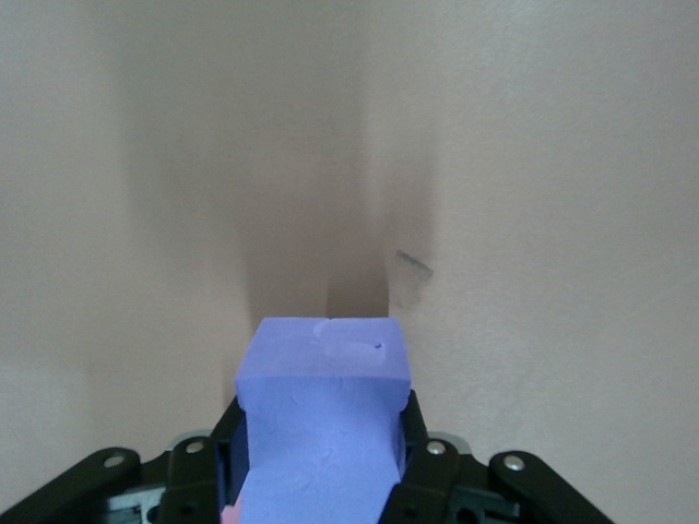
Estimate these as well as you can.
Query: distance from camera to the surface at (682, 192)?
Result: 18.2 centimetres
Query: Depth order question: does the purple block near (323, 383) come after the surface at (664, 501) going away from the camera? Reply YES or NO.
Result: NO
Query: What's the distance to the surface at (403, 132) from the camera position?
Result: 19.0 centimetres
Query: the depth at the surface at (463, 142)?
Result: 18.8 centimetres
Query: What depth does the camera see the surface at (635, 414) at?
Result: 20.1 centimetres
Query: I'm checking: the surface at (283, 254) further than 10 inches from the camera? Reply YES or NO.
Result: NO
